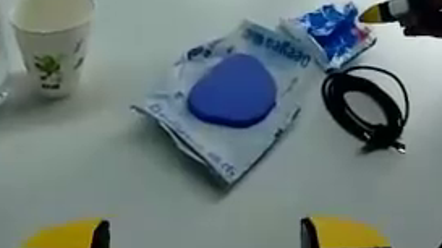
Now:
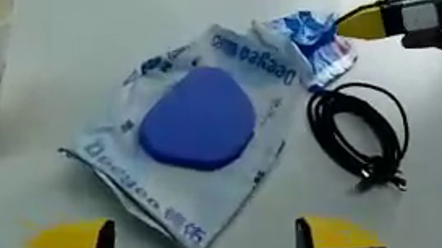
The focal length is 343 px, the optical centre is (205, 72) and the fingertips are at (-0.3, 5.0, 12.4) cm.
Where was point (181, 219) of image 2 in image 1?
[219, 159]
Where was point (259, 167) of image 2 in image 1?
[279, 126]
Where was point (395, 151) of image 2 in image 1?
[398, 121]
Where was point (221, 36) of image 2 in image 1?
[250, 30]
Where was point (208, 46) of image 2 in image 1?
[240, 37]
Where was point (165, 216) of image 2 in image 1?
[208, 155]
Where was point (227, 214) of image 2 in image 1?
[254, 158]
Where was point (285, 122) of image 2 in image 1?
[301, 94]
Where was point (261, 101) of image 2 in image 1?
[282, 79]
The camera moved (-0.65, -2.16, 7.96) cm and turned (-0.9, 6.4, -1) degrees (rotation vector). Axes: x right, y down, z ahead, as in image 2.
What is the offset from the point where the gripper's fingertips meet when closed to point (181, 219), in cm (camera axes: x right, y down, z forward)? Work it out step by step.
Match in image 1: (219, 159)
Lens distortion: too large to triangulate
Depth ≈ 19.0 cm
Right of the camera ≈ -1.4 cm
Down from the camera ≈ 8.7 cm
From the fingertips = (right, down, depth) - fingertips = (-1.4, 8.7, 19.0) - (-0.3, 5.0, 12.4) = (-1.1, 3.7, 6.6) cm
Between the fingers? no
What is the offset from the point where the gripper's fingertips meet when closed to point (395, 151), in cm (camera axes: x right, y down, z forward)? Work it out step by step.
Match in image 1: (398, 121)
Lens distortion: large, but it mostly cancels out here
With the camera's turn undone = (398, 121) rotated by (0.9, -6.4, 1) degrees = (349, 116)
Parallax in x = 349 - 395 = -46 px
Pixels from centre = 349 - 205 = 144 px
Depth = (focal length · move right - pixels from centre · move ahead) / parallax = (343 · (-0.65) - 144 · 7.96) / (-46) = (-222.95 - 1146.24) / (-46) = -1369.19 / (-46) = 29.8 cm
Right of the camera ≈ 18.9 cm
Down from the camera ≈ 7.9 cm
From the fingertips = (right, down, depth) - fingertips = (18.9, 7.9, 29.8) - (-0.3, 5.0, 12.4) = (19.2, 2.9, 17.4) cm
Between the fingers? no
